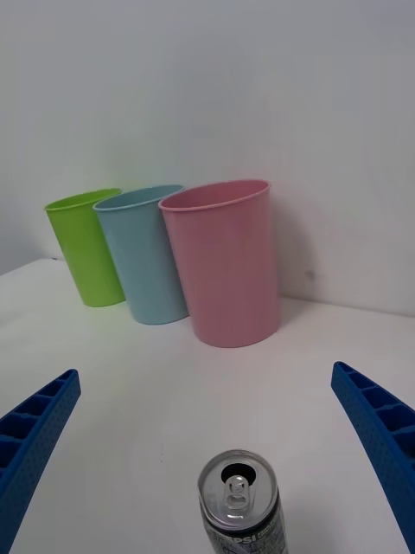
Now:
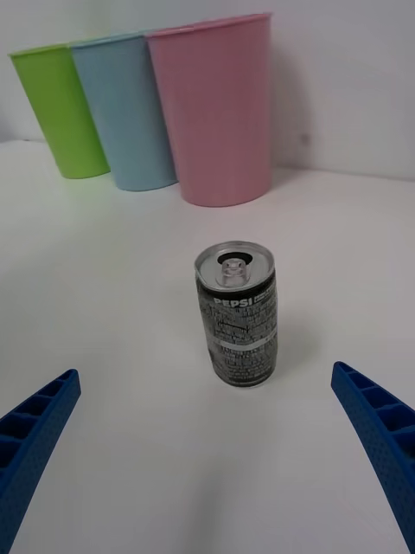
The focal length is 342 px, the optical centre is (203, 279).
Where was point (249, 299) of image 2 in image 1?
[252, 536]
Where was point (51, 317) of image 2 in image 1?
[59, 488]
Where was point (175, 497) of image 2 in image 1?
out of view
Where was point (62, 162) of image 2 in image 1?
[83, 291]
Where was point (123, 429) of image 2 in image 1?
out of view
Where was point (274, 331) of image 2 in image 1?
[283, 551]
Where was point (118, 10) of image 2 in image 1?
[138, 167]
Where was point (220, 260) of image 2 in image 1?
[224, 477]
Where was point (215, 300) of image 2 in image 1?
[219, 533]
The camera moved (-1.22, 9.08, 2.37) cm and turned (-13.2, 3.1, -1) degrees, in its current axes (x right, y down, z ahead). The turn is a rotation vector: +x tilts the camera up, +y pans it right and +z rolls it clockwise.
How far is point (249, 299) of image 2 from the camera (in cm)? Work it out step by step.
Match in image 1: (252, 536)
Lens distortion: too large to triangulate
Estimated depth ~ 20.6 cm
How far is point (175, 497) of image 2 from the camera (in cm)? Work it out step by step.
Match in image 1: out of view, so can't triangulate
Estimated depth ~ 20.9 cm
